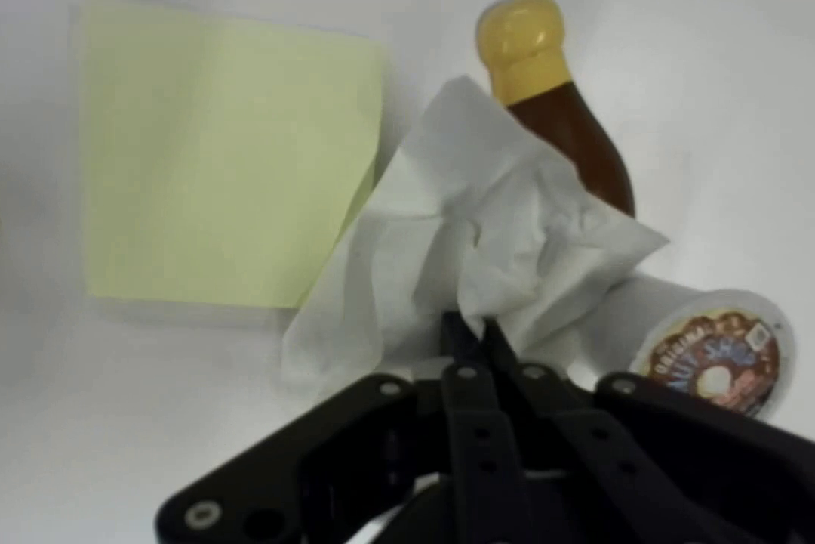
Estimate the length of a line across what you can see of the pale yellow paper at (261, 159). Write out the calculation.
Physical span ≈ 7.7 cm
Opposite edges: (82, 148), (371, 166)
Span in pixels = √((371 − 82)² + (166 − 148)²) = 290 px
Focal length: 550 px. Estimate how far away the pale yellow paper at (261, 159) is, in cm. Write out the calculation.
Distance = focal length × physical span / span in pixels = 550 × 7.7 / 290 = 14.6 cm
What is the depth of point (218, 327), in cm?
17.3
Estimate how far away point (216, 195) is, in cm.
15.3
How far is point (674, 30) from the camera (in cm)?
16.6
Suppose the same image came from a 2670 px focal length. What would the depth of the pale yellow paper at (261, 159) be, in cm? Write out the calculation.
Distance = focal length × physical span / span in pixels = 2670 × 7.7 / 290 = 70.9 cm
